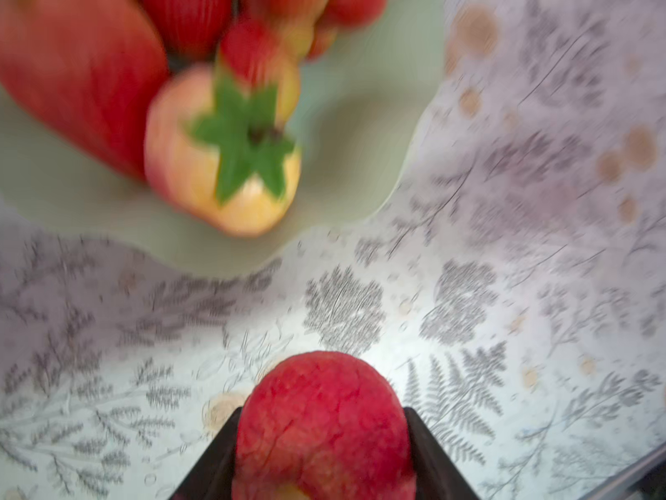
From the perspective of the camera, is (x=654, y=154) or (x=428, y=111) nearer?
(x=428, y=111)

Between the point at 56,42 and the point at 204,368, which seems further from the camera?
the point at 204,368

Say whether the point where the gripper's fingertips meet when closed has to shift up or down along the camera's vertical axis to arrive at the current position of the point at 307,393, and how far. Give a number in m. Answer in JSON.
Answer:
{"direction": "up", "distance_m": 0.018}

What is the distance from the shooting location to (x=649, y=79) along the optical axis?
10.23 inches

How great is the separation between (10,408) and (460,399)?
0.283 m

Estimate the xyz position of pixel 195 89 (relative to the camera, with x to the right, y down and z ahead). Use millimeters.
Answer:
(-46, -50, 94)

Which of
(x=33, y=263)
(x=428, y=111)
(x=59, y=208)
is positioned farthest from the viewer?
(x=428, y=111)

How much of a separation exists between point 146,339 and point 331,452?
0.483 feet

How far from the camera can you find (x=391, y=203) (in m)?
0.202

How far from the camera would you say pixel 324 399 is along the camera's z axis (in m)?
0.074

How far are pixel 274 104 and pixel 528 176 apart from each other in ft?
0.711

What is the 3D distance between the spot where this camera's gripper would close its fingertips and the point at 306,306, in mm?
97

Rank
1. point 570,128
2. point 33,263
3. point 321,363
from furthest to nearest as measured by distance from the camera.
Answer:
point 570,128, point 33,263, point 321,363

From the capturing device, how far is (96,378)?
0.520 feet

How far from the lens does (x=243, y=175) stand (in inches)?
3.78

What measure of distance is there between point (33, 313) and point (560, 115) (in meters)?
0.393

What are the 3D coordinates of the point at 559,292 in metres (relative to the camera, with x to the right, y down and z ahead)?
(0.184, 0.033, 0.231)

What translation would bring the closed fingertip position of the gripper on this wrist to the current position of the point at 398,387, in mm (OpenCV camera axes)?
(49, 38, 105)

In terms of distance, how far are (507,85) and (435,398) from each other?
0.233 metres

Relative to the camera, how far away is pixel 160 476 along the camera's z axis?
16.3cm

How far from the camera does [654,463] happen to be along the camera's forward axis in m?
0.245

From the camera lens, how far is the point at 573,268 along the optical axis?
23.5 centimetres

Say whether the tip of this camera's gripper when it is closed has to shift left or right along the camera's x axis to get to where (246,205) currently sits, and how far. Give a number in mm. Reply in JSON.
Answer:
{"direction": "left", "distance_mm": 28}

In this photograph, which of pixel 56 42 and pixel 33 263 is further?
pixel 33 263

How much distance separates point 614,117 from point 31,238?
0.437m

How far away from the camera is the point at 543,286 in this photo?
22.8 centimetres

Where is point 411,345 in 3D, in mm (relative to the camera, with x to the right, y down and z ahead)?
(57, 65, 201)
